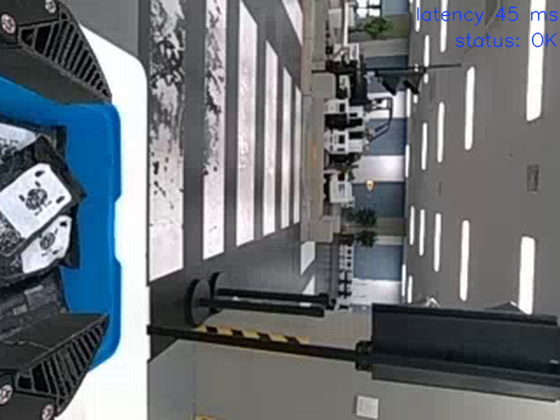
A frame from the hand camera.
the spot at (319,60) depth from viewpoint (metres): 7.04
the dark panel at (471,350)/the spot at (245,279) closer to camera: dark panel at (471,350)
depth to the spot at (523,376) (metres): 1.50
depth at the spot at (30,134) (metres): 0.39
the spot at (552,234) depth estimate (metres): 3.55
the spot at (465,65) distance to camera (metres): 6.48
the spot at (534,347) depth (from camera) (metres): 1.56
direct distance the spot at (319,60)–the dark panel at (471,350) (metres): 6.40
